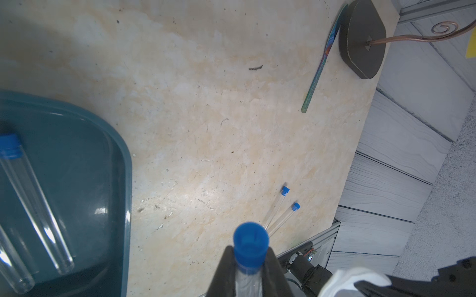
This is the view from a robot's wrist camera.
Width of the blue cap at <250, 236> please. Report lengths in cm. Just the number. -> 1.5
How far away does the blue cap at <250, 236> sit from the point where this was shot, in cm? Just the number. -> 7.4
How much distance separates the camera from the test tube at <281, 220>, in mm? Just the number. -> 457
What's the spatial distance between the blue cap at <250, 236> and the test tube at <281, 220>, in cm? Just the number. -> 41.7
